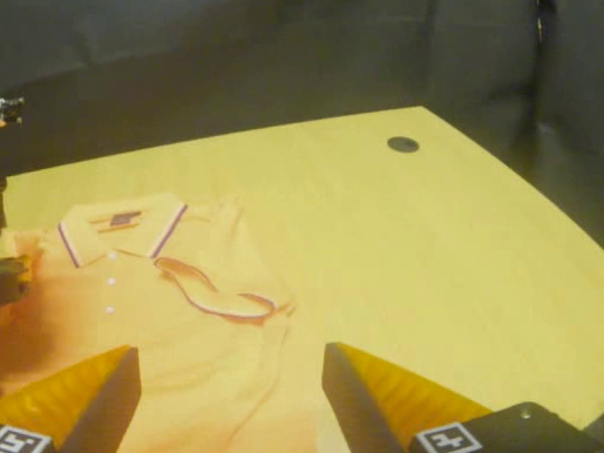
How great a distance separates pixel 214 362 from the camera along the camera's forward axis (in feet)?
1.012

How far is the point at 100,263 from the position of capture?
38.8 centimetres

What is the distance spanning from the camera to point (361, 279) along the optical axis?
0.393 meters

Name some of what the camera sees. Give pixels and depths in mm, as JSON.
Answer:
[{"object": "table", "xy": [475, 255], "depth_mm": 415}]

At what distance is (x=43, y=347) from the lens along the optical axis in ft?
0.957

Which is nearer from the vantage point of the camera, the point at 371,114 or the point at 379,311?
the point at 379,311

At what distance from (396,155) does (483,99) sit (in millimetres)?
316

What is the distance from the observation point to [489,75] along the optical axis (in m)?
0.659

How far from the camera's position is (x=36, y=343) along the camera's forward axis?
0.294 m

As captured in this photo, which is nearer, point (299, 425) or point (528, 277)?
point (299, 425)

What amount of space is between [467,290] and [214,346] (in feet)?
0.881

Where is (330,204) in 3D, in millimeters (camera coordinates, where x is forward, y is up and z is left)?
(491, 32, -38)

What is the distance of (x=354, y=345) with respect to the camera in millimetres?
333

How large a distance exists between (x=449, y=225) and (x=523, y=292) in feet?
0.461

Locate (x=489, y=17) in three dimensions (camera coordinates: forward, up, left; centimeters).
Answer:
(57.9, 45.6, -41.3)

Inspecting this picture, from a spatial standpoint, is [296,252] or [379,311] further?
[296,252]

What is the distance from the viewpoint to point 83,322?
1.067ft

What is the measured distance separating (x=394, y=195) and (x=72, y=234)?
0.437m
